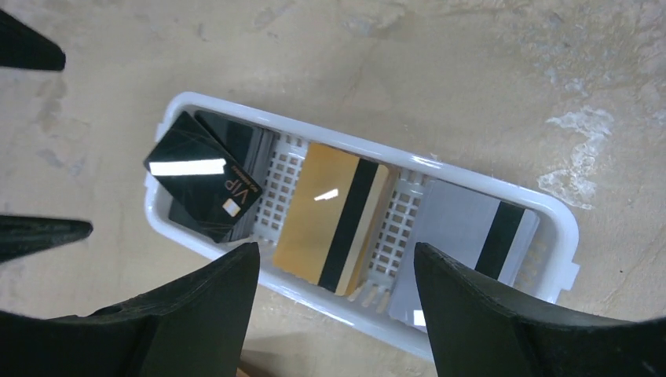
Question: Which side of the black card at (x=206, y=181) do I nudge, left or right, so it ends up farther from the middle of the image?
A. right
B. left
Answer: A

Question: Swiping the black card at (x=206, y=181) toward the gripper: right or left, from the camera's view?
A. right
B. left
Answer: A

